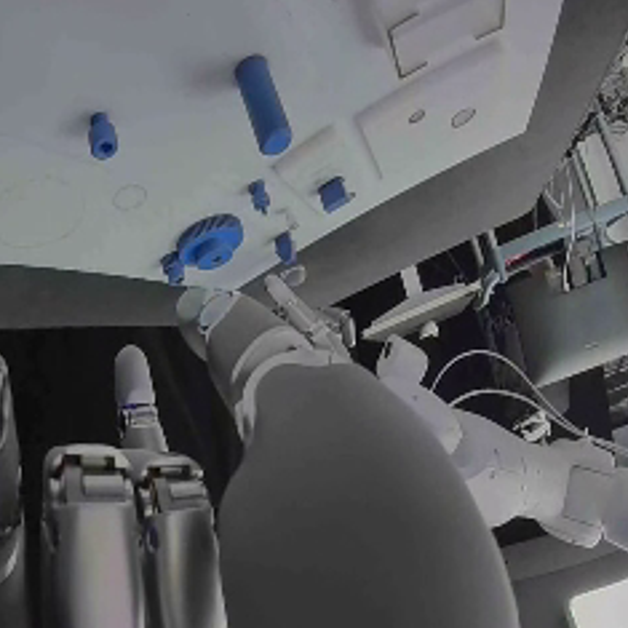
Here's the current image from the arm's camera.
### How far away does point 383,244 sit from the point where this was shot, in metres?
0.56 metres

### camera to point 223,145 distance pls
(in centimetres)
22 centimetres

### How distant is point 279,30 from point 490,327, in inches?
100 inches

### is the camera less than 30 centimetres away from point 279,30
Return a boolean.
true

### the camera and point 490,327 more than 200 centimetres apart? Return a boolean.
true

